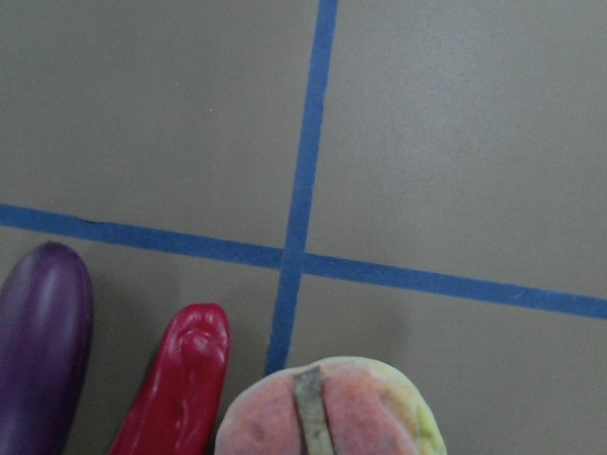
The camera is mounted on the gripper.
nearest to cam (the spot at (42, 411)|the spot at (434, 145))	the spot at (42, 411)
nearest to cam (the spot at (132, 366)|the spot at (420, 81))	the spot at (132, 366)
distance between the spot at (567, 411) and the spot at (42, 411)	22.3 centimetres
the spot at (567, 411) camera depth	20.3 centimetres
the spot at (340, 220) distance to camera	21.2 centimetres
lens-to-spot at (358, 42) distance	22.9 centimetres
real distance the spot at (420, 81) to the spot at (358, 42)	3.8 centimetres
